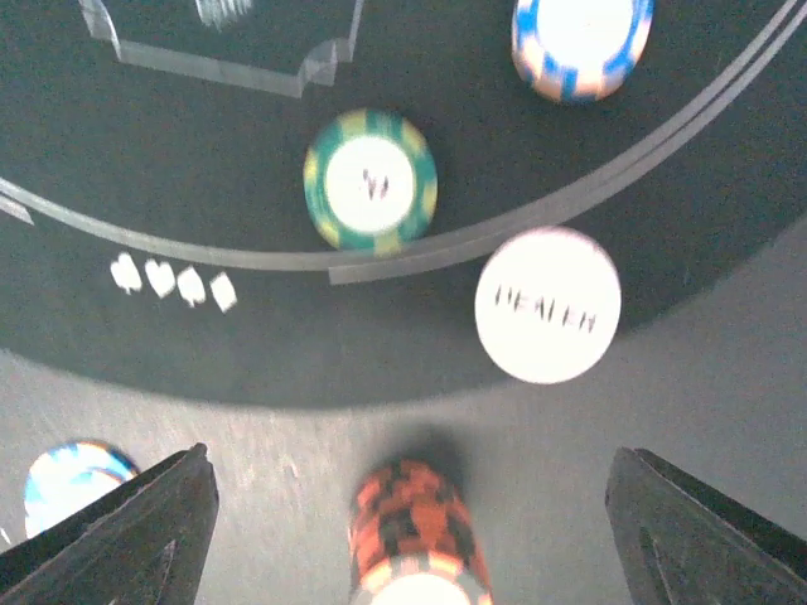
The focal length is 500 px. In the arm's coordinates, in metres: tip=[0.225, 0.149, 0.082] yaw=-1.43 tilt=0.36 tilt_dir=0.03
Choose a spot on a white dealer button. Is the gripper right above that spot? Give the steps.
White dealer button: at (549, 304)
Where the gripper would land: (402, 382)
Gap right in the image ≈ 0.048 m
Gap up in the image ≈ 0.026 m
Image right, in the arm's axes = (cos(yaw), sin(yaw)) = (cos(-1.43), sin(-1.43)) = (0.140, -0.990)
Image up, in the arm's axes = (-sin(yaw), cos(yaw)) = (0.990, 0.140)
Move = gap right · image right + gap up · image up = 0.048 · (0.140, -0.990) + 0.026 · (0.990, 0.140) = (0.032, -0.044) m
Goal = tip + move = (0.225, 0.149) + (0.032, -0.044) = (0.257, 0.105) m
Distance to move = √(0.032² + (-0.044)²) = 0.054 m
Lined up (within 0.02 m)? 0.054 ≥ 0.02, so no
